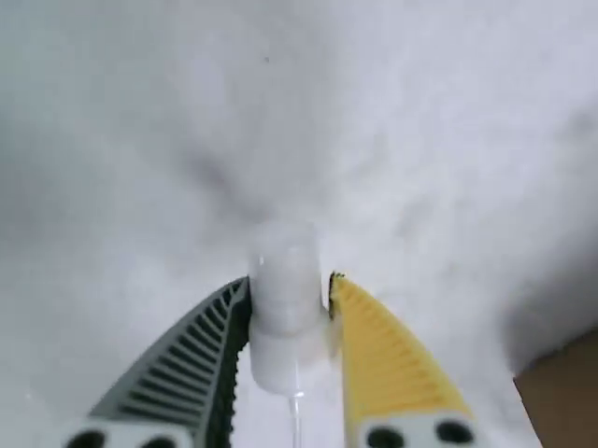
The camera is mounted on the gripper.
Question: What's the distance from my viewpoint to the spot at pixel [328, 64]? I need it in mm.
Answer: 120 mm.

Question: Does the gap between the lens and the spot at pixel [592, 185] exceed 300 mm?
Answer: No.

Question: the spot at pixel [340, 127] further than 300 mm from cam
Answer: No.

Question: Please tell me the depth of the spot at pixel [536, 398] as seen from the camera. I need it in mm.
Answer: 172 mm.

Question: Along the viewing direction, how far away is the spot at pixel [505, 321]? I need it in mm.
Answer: 172 mm.

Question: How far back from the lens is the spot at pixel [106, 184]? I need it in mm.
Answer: 140 mm.

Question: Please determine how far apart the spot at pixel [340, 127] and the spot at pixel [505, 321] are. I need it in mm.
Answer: 109 mm.

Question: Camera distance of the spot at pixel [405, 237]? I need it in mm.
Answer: 151 mm.

